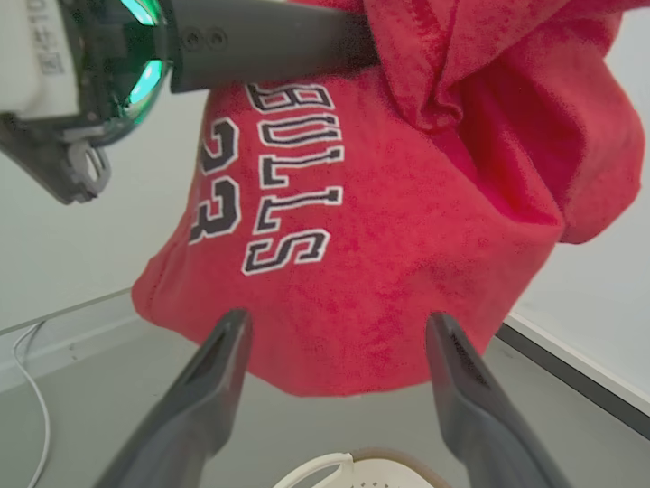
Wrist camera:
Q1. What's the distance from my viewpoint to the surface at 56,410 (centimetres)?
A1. 60.3 centimetres, roughly.

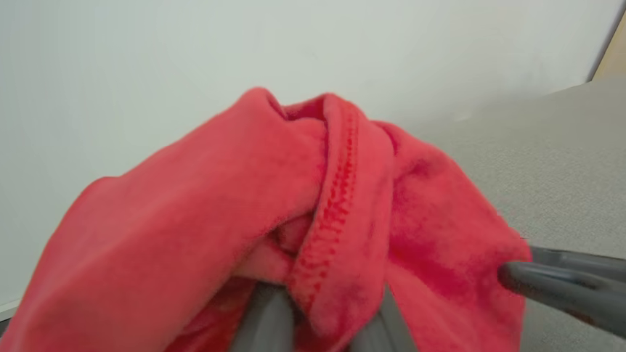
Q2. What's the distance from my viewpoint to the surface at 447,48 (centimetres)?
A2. 92.0 centimetres, roughly.

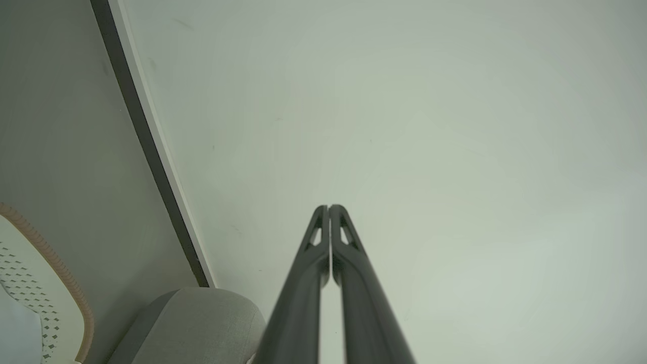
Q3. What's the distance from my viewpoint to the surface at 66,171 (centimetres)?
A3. 46.4 centimetres, roughly.

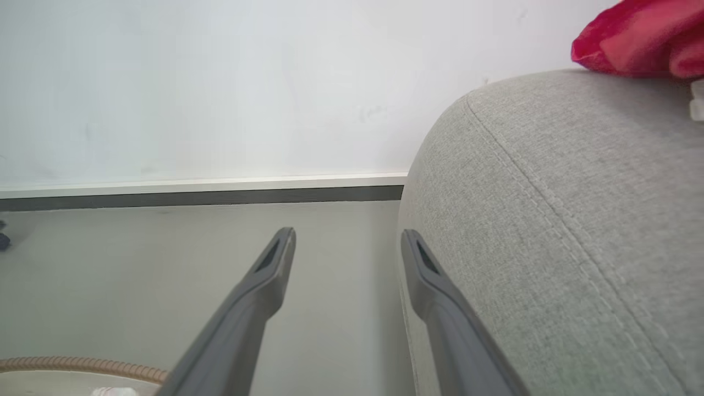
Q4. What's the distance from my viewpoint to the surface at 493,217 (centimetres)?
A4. 14.9 centimetres, roughly.

